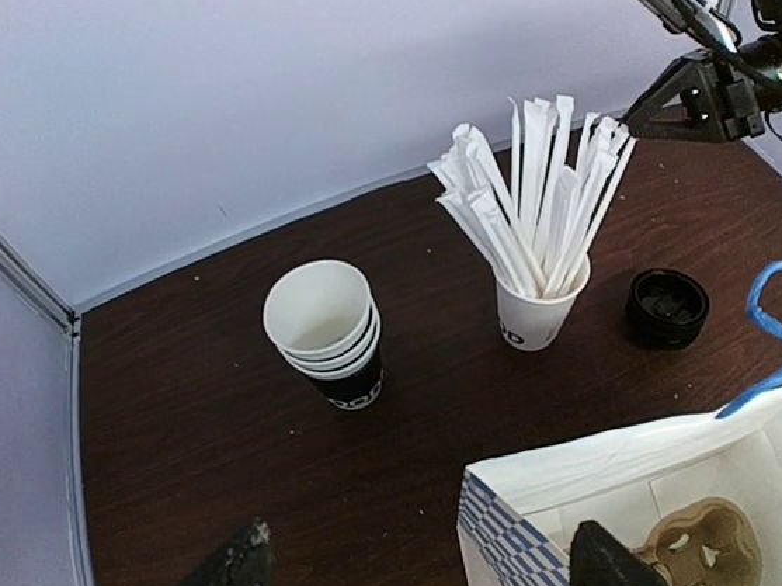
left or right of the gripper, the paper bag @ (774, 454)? For the paper bag @ (774, 454), it's right.
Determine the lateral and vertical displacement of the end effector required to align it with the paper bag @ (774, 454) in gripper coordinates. Move the gripper 30.5 cm to the right and 16.0 cm down.
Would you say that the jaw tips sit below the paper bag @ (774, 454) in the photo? Yes.
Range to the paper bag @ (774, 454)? 31.2 cm from the camera.
